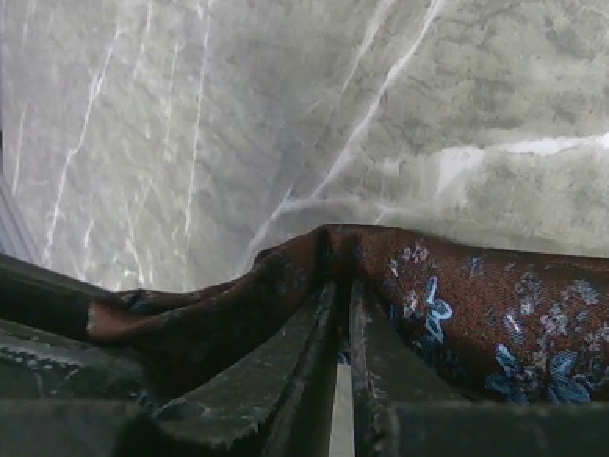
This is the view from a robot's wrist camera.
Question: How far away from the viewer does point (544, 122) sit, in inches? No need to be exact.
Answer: about 4 inches

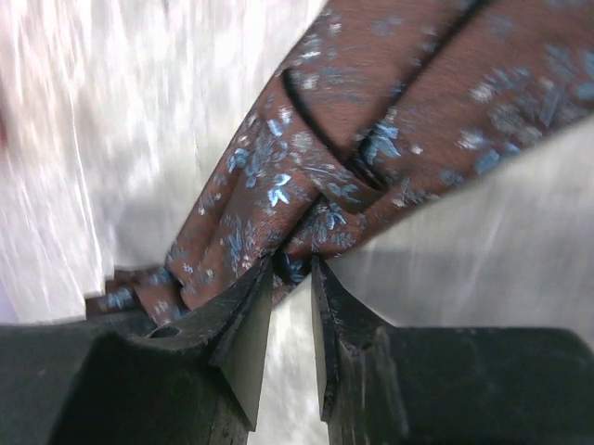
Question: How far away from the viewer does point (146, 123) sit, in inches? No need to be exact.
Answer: about 7 inches

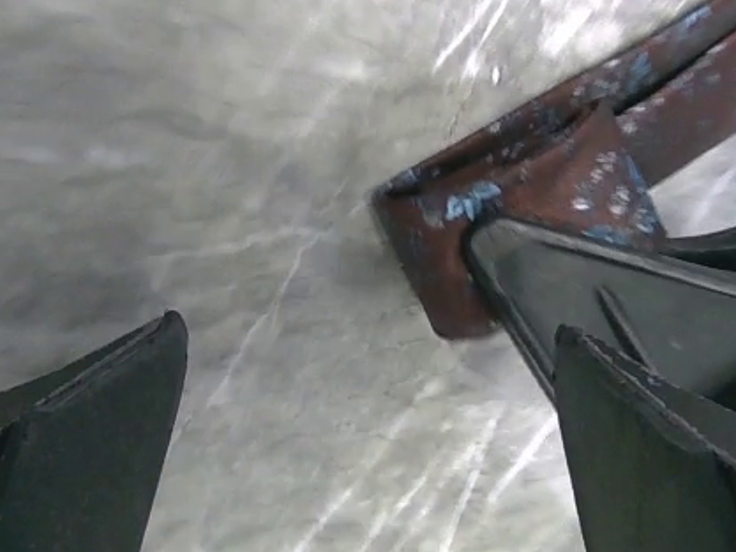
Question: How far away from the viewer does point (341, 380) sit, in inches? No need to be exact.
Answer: about 8 inches

